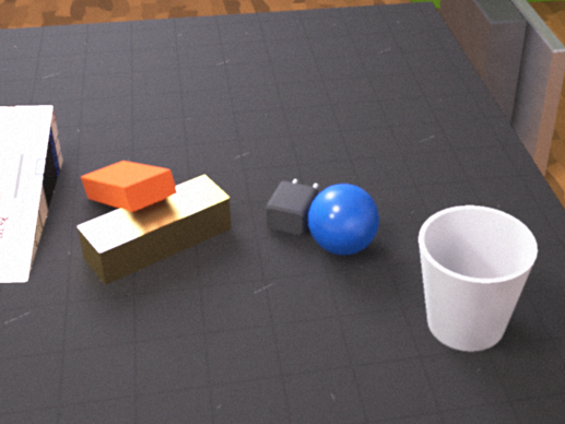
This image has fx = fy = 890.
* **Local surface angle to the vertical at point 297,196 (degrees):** 90 deg
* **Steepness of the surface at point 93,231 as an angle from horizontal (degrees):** 0 deg
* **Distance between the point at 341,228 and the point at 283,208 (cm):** 6.5 centimeters
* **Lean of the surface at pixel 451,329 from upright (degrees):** 9 deg
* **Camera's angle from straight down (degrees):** 52 deg
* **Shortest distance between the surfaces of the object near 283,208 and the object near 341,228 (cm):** 0.6 centimeters
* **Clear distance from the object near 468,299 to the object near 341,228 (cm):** 6.3 centimeters
